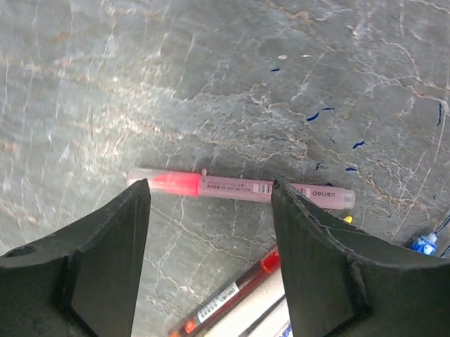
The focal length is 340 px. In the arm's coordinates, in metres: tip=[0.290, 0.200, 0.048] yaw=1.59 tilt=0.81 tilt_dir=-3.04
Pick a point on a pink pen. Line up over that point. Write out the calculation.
Pink pen: pixel (240, 187)
Going straight down, the gripper lands at: (218, 173)
Offset right in the image ≈ 0.012 m
Offset up in the image ≈ -0.007 m
Image right, in the arm's axes = (cos(yaw), sin(yaw)) = (cos(1.59), sin(1.59)) = (-0.019, 1.000)
Image up, in the arm's axes = (-sin(yaw), cos(yaw)) = (-1.000, -0.019)
Move = offset right × image right + offset up × image up = 0.012 × (-0.019, 1.000) + (-0.007) × (-1.000, -0.019) = (0.007, 0.012) m
Target = tip + move = (0.290, 0.200) + (0.007, 0.012) = (0.297, 0.212) m
Length of the move = √(0.007² + 0.012²) = 0.014 m
Lined up to begin with (within 0.02 m)? 0.014 < 0.02, so yes
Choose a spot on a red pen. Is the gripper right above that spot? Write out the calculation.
Red pen: pixel (238, 285)
Going straight down, the gripper lands at: (218, 173)
Offset right in the image ≈ 0.011 m
Offset up in the image ≈ -0.064 m
Image right, in the arm's axes = (cos(yaw), sin(yaw)) = (cos(1.59), sin(1.59)) = (-0.019, 1.000)
Image up, in the arm's axes = (-sin(yaw), cos(yaw)) = (-1.000, -0.019)
Move = offset right × image right + offset up × image up = 0.011 × (-0.019, 1.000) + (-0.064) × (-1.000, -0.019) = (0.064, 0.012) m
Target = tip + move = (0.290, 0.200) + (0.064, 0.012) = (0.354, 0.212) m
Length of the move = √(0.064² + 0.012²) = 0.065 m
Lined up (within 0.02 m)? 0.065 ≥ 0.02, so no
